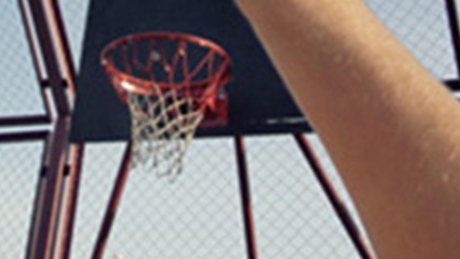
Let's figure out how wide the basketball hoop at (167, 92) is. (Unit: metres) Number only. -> 0.53
